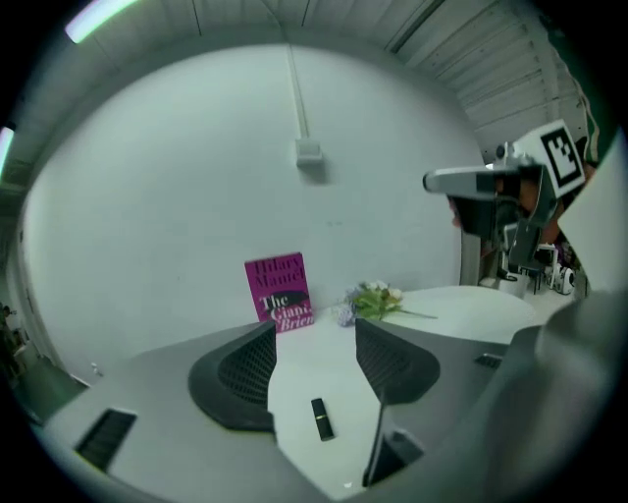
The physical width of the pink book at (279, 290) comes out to 160 millimetres.
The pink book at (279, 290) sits 403 millimetres from the camera.
